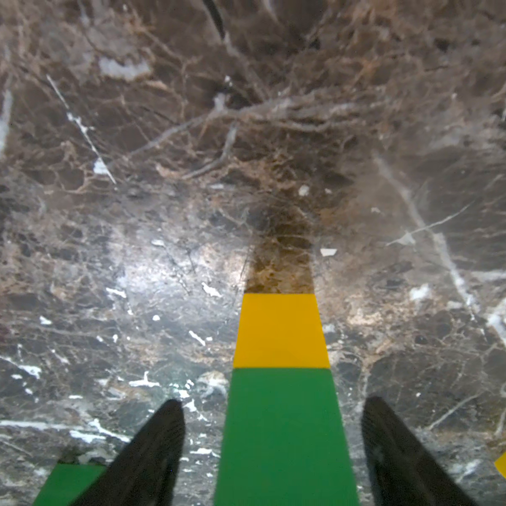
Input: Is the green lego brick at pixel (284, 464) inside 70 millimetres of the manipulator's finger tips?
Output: Yes.
